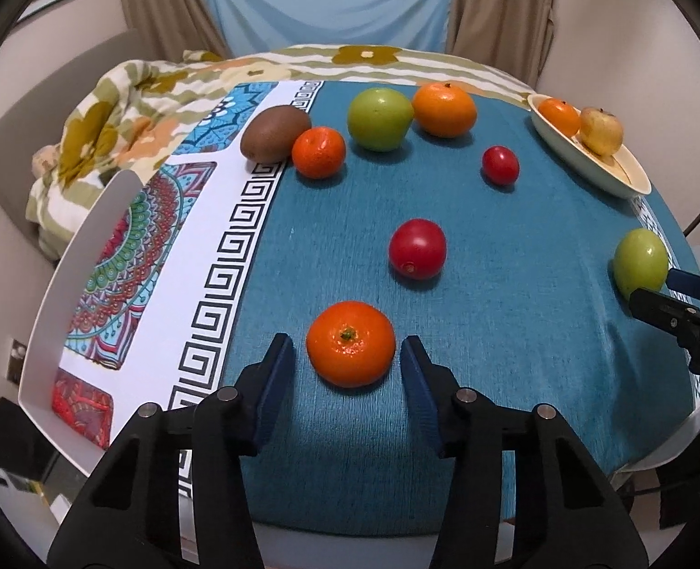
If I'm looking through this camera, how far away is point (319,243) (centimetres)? Depth: 16.1 cm.
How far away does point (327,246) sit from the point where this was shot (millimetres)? It's about 159 mm away.
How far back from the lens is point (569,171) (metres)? Roughly 0.210 m.
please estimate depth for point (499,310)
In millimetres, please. The depth is 138 mm.
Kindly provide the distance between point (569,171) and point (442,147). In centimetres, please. Just about 15.2 cm.
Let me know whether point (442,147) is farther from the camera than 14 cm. Yes.
